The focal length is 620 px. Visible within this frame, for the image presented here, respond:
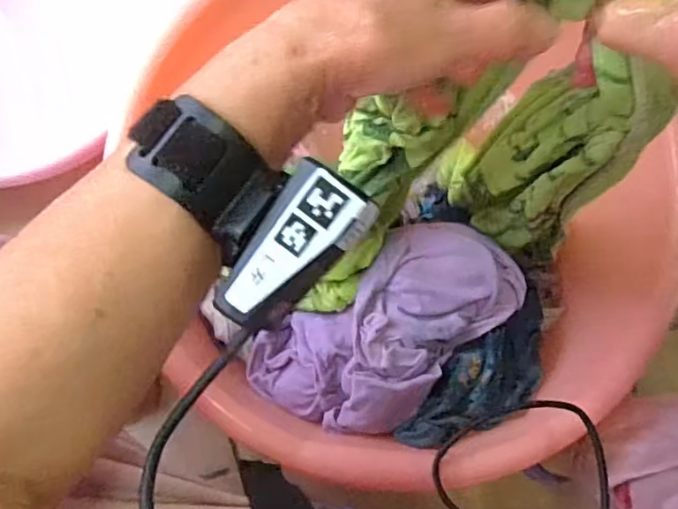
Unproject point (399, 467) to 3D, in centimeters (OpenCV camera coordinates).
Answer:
(4.7, 16.4, 47.7)

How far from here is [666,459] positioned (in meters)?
0.470

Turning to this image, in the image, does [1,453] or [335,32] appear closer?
[1,453]

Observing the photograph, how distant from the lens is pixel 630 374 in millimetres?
517

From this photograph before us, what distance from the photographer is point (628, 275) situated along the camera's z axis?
1.810ft

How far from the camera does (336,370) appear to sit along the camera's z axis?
0.496 metres

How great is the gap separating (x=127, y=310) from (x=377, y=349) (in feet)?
0.926

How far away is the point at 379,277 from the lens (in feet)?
1.673

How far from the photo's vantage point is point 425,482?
47.0 centimetres

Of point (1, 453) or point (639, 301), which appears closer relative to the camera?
point (1, 453)

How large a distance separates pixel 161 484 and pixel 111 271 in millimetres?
183

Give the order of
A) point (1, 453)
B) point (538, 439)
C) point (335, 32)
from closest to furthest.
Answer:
point (1, 453) → point (335, 32) → point (538, 439)

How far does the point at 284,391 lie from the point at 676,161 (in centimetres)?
39.0

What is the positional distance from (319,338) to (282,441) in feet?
0.276

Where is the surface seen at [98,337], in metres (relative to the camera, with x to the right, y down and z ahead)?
(-0.087, 0.030, 0.224)

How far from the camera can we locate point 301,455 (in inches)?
18.62

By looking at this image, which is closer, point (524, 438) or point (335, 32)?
point (335, 32)

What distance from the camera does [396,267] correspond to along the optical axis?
51.3 centimetres

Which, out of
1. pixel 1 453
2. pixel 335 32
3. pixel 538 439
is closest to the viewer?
pixel 1 453

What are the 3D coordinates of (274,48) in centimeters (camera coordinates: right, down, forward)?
(-2.4, -7.8, 23.4)

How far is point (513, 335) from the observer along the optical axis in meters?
0.535

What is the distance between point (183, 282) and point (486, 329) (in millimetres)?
345

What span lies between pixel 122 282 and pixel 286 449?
0.286 meters
